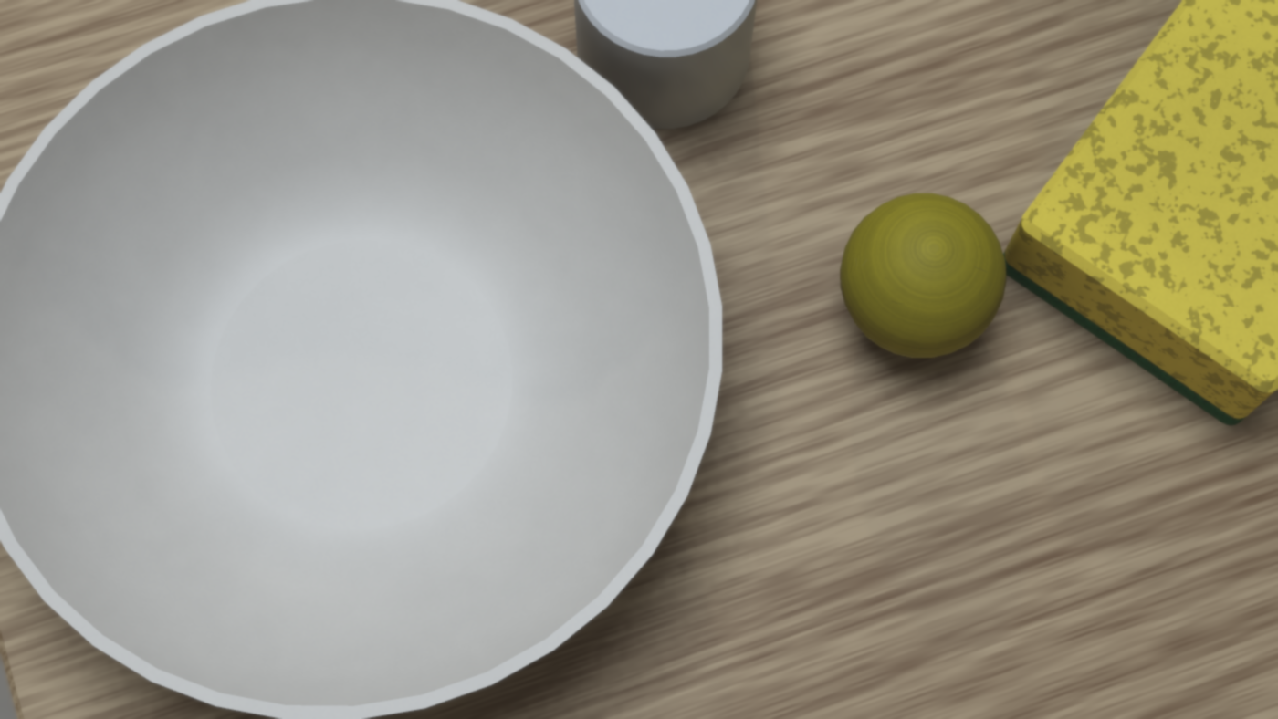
Query: what is distance of the bowl at pixel (347, 354) to the camera
Result: approx. 20.2 inches
Query: In three-dimensional space, how far apart are the bowl at pixel (347, 354) and pixel (1142, 533)?
Result: approx. 7.9 inches
Query: So how far away from us is the ball at pixel (923, 275) in this picture?
Result: approx. 19.0 inches
Query: Tell me the distance from the camera to pixel (435, 487).
Result: approx. 19.9 inches
Query: Find the distance between pixel (282, 245) and the camera.
Result: approx. 20.5 inches
Query: Estimate the camera's range to pixel (32, 339).
Result: approx. 19.3 inches
